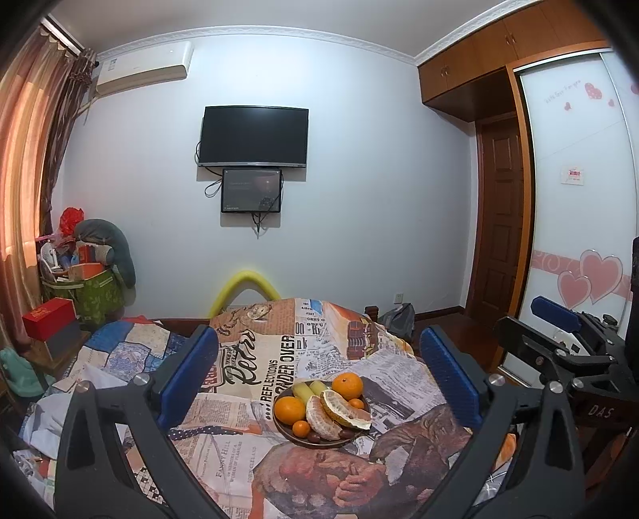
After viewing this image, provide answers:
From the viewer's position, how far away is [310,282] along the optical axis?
1.819 meters

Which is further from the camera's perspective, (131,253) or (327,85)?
(327,85)

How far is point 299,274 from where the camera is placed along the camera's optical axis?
1783mm

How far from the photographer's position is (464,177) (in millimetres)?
2063

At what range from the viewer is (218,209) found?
1.543 metres

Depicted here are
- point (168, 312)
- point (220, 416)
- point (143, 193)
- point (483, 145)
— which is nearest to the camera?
point (220, 416)

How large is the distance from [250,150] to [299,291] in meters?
1.059

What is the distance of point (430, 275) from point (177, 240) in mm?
2141

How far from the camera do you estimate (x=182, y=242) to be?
1.507m

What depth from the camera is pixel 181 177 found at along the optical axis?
142.8 centimetres

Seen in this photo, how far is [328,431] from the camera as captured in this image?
0.349 meters

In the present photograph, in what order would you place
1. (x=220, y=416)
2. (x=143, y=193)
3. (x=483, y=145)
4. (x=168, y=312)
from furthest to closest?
(x=483, y=145)
(x=168, y=312)
(x=143, y=193)
(x=220, y=416)

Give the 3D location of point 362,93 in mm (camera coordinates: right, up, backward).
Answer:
(345, 1328, -1644)

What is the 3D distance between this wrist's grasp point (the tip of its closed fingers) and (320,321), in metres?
0.766

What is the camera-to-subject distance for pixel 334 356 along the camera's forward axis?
65.7cm

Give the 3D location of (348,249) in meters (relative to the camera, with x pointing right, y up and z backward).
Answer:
(0.214, 0.063, -1.855)

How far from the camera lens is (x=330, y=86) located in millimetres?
1569

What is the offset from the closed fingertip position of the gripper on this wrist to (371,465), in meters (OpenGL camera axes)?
(0.084, -0.302, -0.155)

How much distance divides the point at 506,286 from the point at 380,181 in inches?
58.21

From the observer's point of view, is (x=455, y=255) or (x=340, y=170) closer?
(x=340, y=170)

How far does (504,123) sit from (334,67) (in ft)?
5.321

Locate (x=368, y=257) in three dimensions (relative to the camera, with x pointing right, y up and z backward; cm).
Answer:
(37.7, 0.0, -191.5)

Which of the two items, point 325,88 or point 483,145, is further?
point 483,145

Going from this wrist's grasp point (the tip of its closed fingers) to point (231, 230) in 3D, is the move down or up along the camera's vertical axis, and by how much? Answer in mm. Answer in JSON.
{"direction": "up", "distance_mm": 219}

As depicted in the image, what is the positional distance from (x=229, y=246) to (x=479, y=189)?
91.34 inches

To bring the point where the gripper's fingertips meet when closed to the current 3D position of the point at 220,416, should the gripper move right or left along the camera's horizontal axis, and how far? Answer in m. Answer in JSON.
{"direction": "left", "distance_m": 0.196}

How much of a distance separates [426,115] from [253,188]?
1677 millimetres
